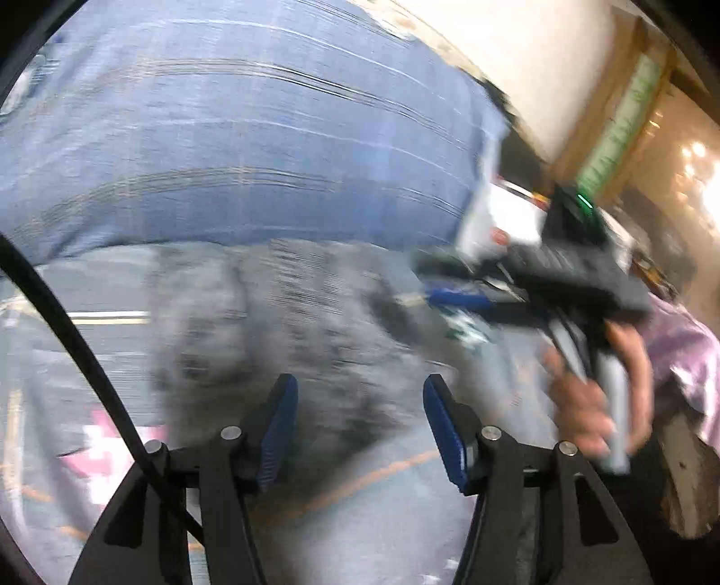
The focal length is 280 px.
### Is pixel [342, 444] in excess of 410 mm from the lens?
Nope.

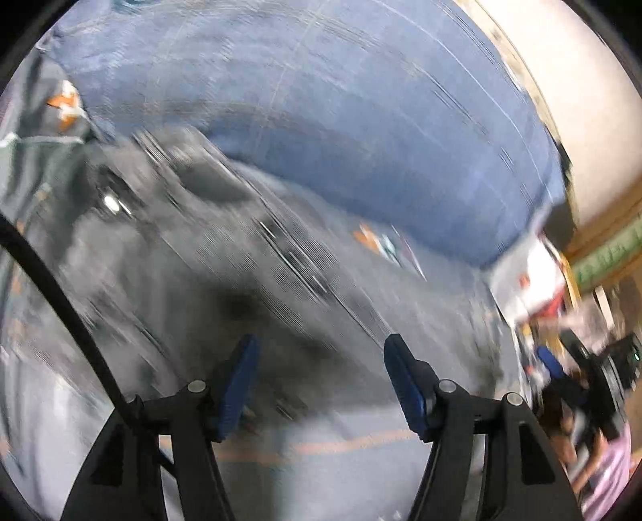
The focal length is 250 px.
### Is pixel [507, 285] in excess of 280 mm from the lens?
Yep.

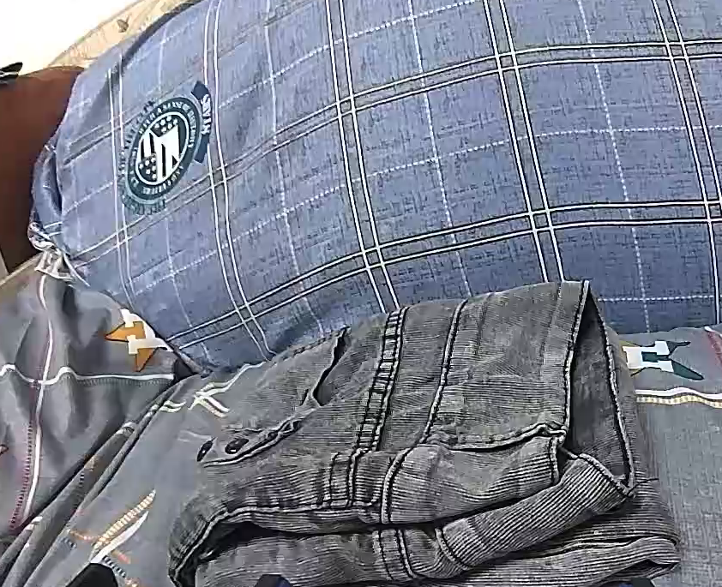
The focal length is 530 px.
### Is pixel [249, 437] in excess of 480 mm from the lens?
Nope.

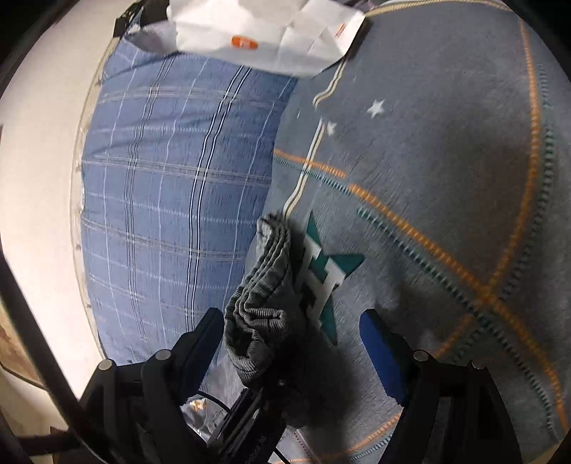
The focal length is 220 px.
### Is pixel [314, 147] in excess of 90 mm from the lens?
Yep.

